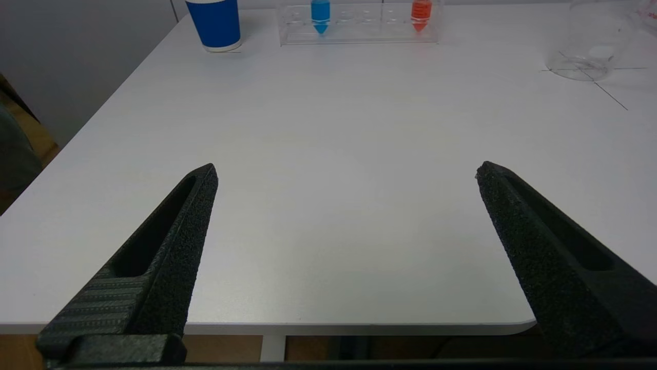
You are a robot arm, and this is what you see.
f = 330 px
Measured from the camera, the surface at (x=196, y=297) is 22.8 centimetres away.
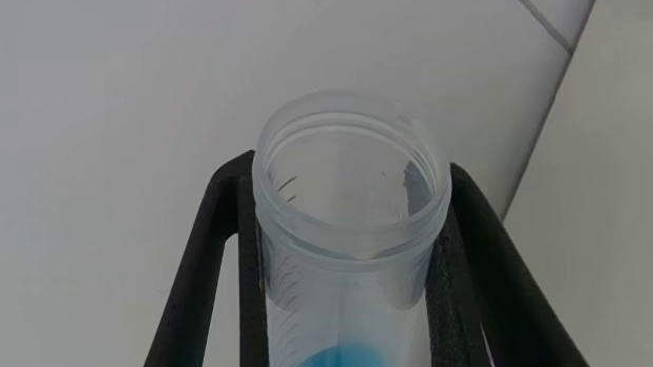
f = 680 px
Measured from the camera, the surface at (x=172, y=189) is 34.8 centimetres away.
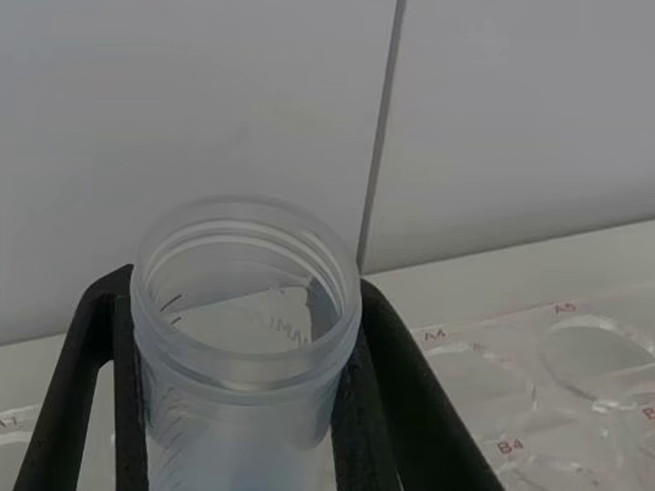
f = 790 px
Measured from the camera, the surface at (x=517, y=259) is 38.0 centimetres away.
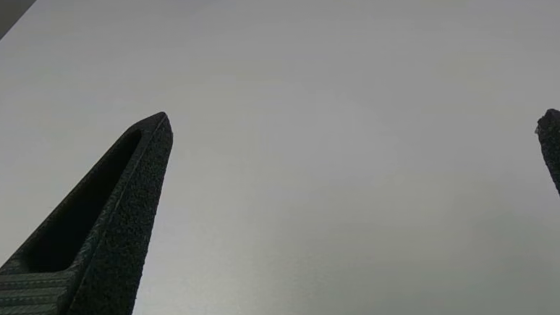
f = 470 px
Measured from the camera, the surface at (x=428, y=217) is 25.3 centimetres away.
